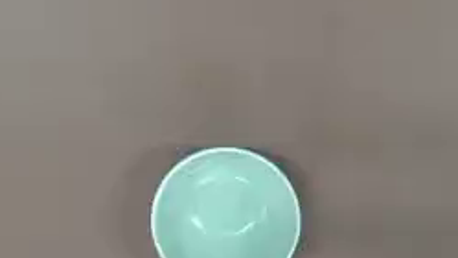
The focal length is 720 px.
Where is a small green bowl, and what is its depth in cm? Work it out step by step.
Pixel: (225, 223)
Opposite edges: (151, 221), (300, 221)
Span in pixels = 300 − 151 = 149 px
Real span ≈ 12.6 cm
Distance from the camera = focal length × real span / span in pixels = 720 × 12.6 / 149 = 60.9 cm
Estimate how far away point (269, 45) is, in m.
0.62
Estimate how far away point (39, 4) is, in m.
0.62
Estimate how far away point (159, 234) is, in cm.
60.7
